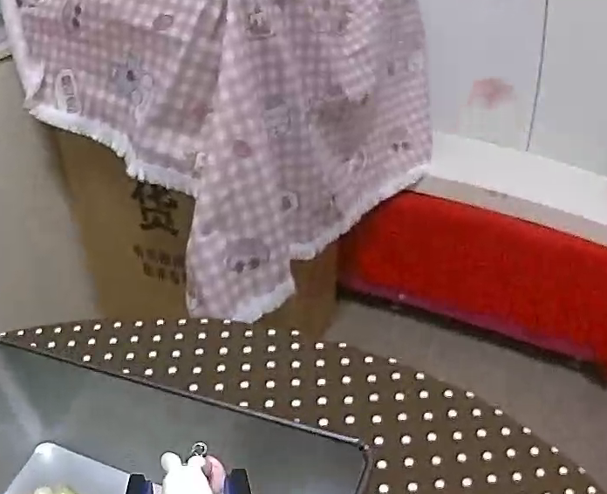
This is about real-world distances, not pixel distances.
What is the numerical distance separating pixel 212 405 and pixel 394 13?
1133mm

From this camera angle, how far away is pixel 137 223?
1.008 m

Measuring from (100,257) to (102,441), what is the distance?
3.258ft

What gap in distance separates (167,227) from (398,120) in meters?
0.560

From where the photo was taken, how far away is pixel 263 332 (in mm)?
279

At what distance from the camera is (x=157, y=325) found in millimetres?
283

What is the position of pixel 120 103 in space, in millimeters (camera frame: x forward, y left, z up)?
(815, 279, 240)

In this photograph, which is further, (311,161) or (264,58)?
(311,161)

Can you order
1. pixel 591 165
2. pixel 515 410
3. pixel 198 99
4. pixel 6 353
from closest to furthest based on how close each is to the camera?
1. pixel 6 353
2. pixel 198 99
3. pixel 515 410
4. pixel 591 165

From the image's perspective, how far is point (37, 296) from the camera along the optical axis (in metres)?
1.023

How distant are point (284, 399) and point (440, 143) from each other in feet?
3.996

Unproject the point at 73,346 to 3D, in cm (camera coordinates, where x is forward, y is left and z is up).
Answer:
(26.8, 12.3, -5.2)

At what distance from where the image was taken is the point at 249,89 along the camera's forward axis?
726 mm

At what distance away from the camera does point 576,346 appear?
1.168 meters

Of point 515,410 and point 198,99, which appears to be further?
point 515,410

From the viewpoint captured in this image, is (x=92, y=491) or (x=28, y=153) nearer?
(x=92, y=491)

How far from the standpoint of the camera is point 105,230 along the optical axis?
3.473ft

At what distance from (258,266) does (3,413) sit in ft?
2.058

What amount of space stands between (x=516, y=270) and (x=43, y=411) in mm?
1124

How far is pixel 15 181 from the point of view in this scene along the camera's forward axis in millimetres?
911

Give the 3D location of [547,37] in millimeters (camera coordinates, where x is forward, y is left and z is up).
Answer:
(1192, -628, 547)

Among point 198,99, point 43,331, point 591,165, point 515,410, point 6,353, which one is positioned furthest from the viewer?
point 591,165

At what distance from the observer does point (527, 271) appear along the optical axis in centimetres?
114.0
